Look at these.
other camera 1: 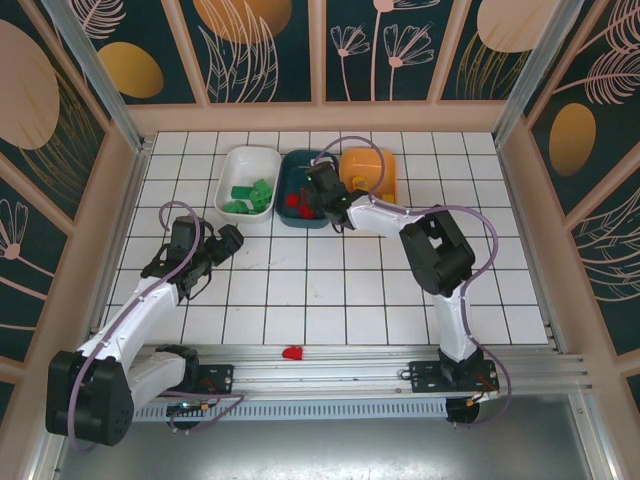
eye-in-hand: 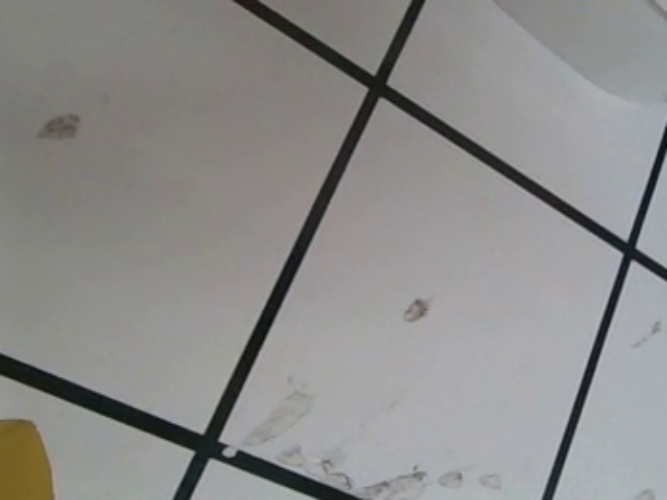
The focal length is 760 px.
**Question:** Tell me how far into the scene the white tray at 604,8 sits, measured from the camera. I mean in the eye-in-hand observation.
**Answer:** 0.181 meters

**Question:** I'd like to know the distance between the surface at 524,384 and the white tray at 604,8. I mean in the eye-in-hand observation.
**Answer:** 0.107 meters

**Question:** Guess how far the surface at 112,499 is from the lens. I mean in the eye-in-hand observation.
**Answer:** 0.175 meters

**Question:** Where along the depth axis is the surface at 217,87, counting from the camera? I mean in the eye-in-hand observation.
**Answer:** 0.186 meters

